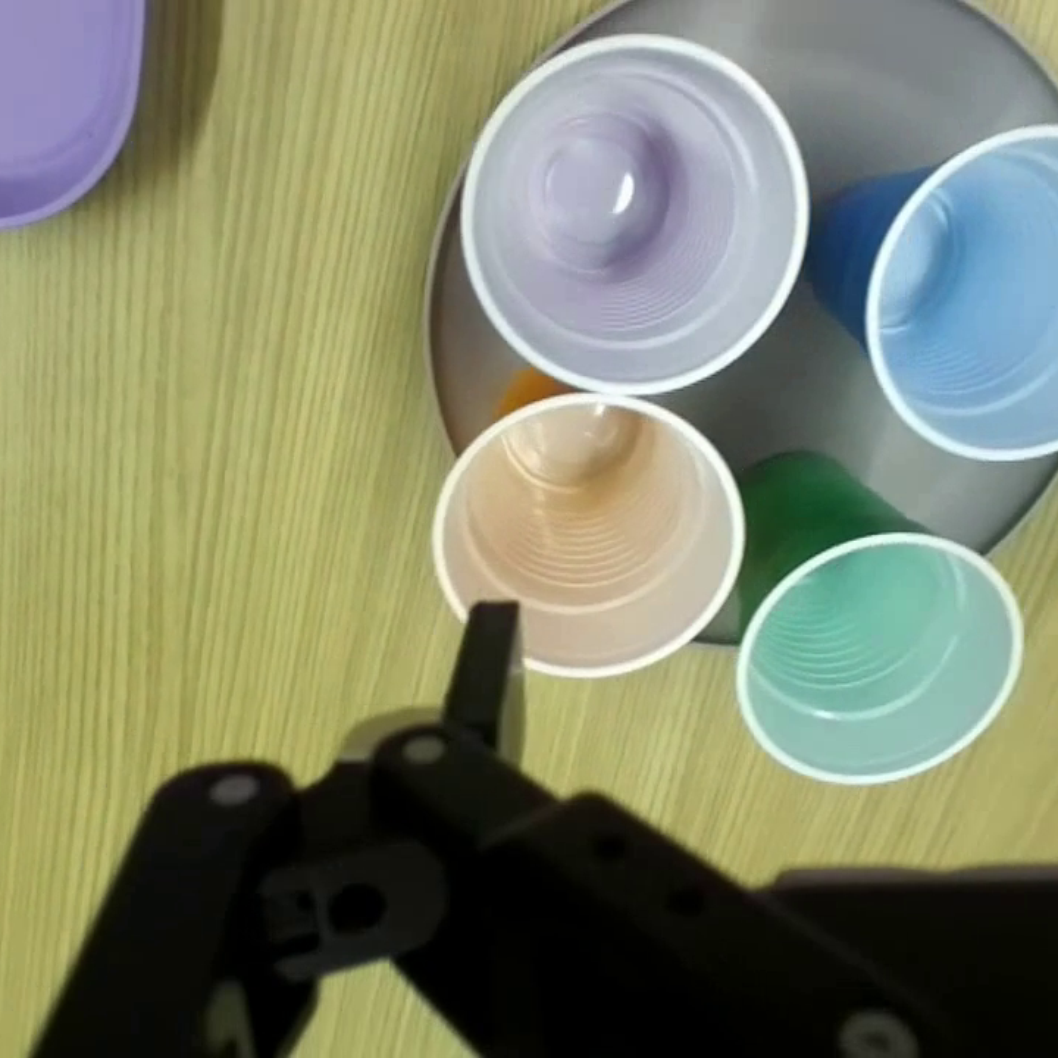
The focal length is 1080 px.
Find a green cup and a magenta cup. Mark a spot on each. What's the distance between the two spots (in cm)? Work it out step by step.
Green cup: pixel (879, 661), depth ≈ 39.4 cm
Magenta cup: pixel (634, 215), depth ≈ 39.7 cm
Difference across the image ≈ 18.7 cm
Depth difference = 39.7 - 39.4 = 0.3 cm
Total distance = √(difference across the image² + depth difference²) = √(18.7² + 0.3²) = 18.7 cm
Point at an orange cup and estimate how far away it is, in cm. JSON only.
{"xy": [587, 538], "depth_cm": 39.6}
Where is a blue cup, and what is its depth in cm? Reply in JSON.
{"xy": [1029, 294], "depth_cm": 36.7}
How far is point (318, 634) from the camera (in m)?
0.461
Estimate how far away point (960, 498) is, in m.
0.452
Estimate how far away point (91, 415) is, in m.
0.420
